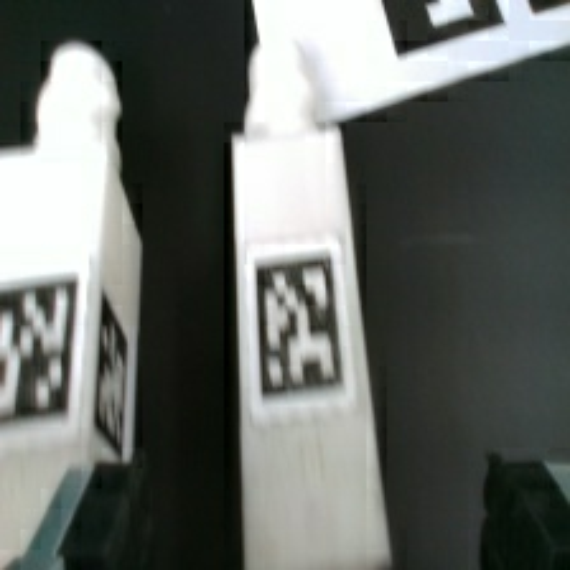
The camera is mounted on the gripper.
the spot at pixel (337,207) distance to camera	4.3 inches.
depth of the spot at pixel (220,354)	5.1 inches.
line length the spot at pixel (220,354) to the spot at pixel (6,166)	2.6 inches.
